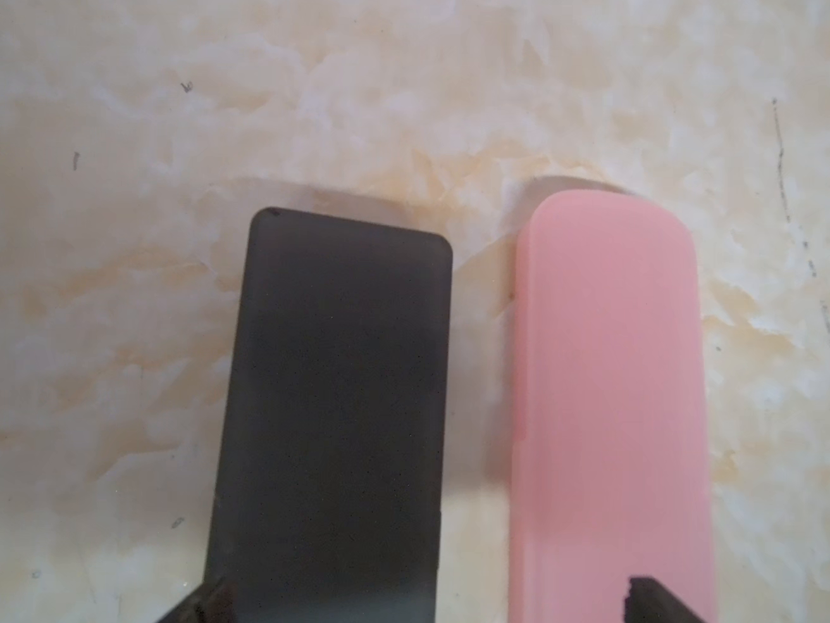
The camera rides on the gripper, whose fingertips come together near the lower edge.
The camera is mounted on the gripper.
side shift to align with the loose black case at <339, 413>:
Left by 2.7 centimeters
tool tip to the loose pink case at <608, 413> along axis:
7.2 centimeters
the loose black case at <339, 413> vertical displacement from fingertip boresight, wrist camera:
Up by 1.5 centimeters
gripper approach distance the loose black case at <339, 413>:
4.9 centimeters
the loose pink case at <608, 413> L-R distance from jaws:
Right by 6.9 centimeters
